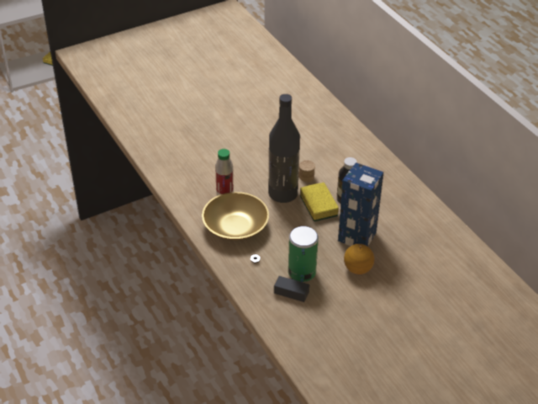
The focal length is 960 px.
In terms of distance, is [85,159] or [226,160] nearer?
[226,160]

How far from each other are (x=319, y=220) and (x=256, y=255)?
20.1cm

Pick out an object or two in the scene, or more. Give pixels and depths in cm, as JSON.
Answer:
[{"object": "cylinder", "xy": [307, 171], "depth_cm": 246.0}, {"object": "box", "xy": [360, 204], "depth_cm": 221.6}]

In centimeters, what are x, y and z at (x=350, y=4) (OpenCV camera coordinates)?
(23.1, -56.1, 274.7)

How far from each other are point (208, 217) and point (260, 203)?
0.134 m

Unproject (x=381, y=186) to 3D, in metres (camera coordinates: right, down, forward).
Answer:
(0.260, -0.036, 2.239)

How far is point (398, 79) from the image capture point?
2.654m

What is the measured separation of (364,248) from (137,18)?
119.5cm

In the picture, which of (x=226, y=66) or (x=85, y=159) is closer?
(x=226, y=66)

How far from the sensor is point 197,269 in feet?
10.566

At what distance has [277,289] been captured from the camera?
86.20 inches

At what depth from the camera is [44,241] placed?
130.23 inches

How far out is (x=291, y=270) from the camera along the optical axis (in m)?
2.219

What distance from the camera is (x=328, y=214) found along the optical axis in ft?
7.791

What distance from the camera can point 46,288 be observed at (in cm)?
315.4

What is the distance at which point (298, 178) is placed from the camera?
2.494m

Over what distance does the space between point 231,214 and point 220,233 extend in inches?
2.97

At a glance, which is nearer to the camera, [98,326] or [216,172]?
[216,172]
